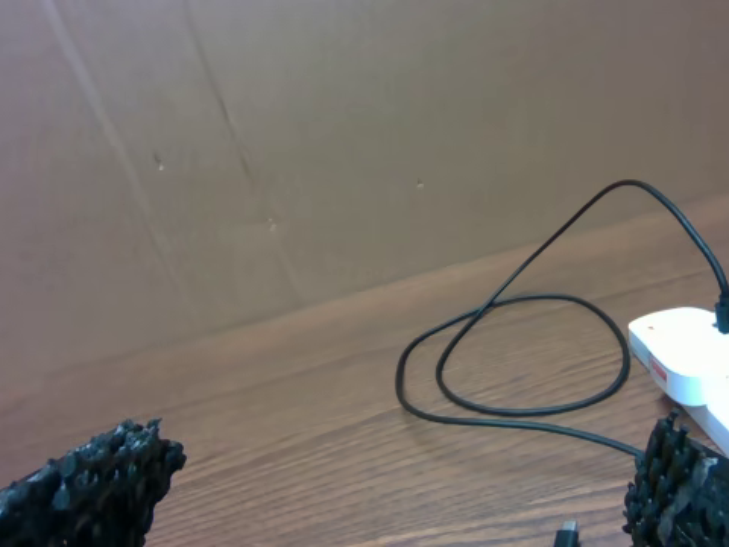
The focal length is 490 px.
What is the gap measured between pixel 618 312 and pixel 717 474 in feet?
1.330

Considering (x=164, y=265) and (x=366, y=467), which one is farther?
(x=164, y=265)

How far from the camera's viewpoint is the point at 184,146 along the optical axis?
0.597 meters

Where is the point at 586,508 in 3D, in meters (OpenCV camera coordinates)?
(0.129, 0.136, 0.274)

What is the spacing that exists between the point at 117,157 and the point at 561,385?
1.802 ft

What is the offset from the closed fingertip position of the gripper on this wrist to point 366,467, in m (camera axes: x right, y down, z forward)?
(-0.005, 0.108, 0.268)

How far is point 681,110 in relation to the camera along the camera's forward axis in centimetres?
55.9

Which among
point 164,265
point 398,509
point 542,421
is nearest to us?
point 398,509

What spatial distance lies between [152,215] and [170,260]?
2.43 inches

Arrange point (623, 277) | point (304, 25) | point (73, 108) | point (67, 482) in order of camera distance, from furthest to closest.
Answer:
point (73, 108) → point (304, 25) → point (623, 277) → point (67, 482)

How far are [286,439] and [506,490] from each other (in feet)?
0.642

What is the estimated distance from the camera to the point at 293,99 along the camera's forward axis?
1.878 ft

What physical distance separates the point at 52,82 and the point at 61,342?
340mm

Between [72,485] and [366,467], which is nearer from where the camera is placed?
[72,485]

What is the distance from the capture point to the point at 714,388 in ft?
0.898

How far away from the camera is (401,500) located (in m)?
0.325

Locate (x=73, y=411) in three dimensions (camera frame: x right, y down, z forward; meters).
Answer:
(-0.337, 0.160, 0.601)

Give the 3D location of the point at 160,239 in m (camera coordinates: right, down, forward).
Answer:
(-0.256, -0.043, 0.643)

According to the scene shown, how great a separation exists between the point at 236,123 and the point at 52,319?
37.3 cm

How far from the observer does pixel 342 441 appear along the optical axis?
398 millimetres

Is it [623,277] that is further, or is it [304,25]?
[304,25]

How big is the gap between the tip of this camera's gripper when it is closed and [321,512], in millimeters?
279

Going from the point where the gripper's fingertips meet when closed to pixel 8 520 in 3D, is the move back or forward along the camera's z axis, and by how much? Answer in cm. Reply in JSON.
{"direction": "back", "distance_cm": 3.1}

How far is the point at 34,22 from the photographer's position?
1.819 feet

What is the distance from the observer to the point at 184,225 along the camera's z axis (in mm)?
635

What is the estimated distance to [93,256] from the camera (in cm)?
65.6

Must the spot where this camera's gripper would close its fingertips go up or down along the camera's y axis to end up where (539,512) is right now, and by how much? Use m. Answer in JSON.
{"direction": "down", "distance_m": 0.107}
